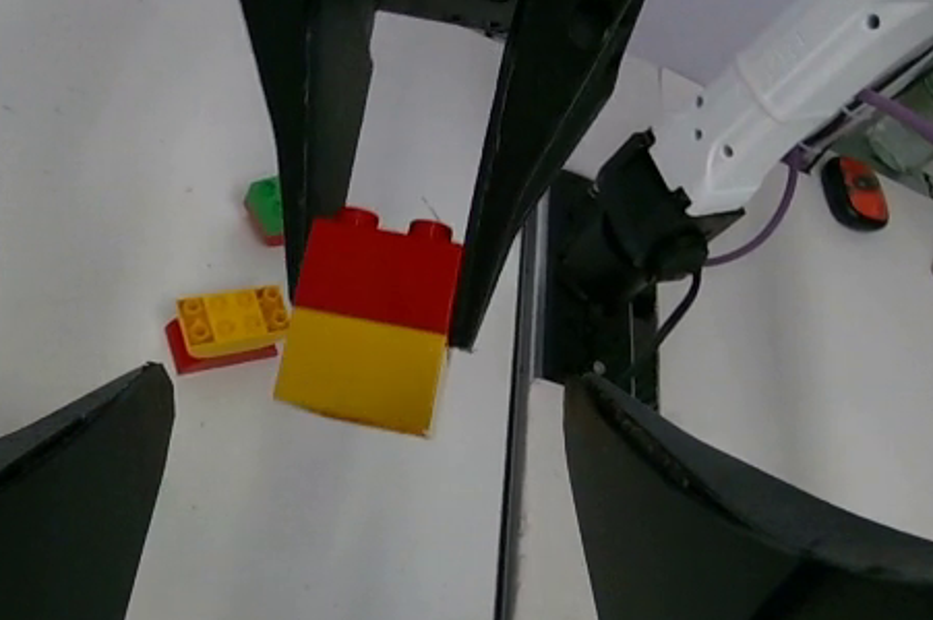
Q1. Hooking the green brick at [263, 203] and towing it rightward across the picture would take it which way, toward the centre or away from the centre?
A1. toward the centre

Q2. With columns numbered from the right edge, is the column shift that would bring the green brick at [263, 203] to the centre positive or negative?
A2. negative

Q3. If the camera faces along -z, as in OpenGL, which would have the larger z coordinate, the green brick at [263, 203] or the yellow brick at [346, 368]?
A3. the yellow brick

